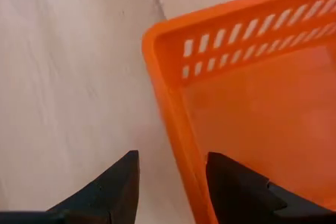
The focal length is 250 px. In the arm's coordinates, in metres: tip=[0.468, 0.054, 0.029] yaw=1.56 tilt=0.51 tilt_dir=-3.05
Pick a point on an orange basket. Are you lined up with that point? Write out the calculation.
Orange basket: at (275, 109)
Going straight down, the gripper lands at: (177, 159)
Error right in the image: about 0.060 m
Error up in the image: about 0.029 m
Image right, in the arm's axes = (cos(yaw), sin(yaw)) = (cos(1.56), sin(1.56)) = (0.011, 1.000)
Image up, in the arm's axes = (-sin(yaw), cos(yaw)) = (-1.000, 0.011)
Move = error right * image right + error up * image up = 0.060 * (0.011, 1.000) + 0.029 * (-1.000, 0.011) = (-0.028, 0.060) m
New position = tip + move = (0.468, 0.054) + (-0.028, 0.060) = (0.440, 0.114) m
Distance to move = sqrt((-0.028)^2 + 0.060^2) = 0.066 m
Lined up (within 0.02 m)? 0.066 >= 0.02, so no
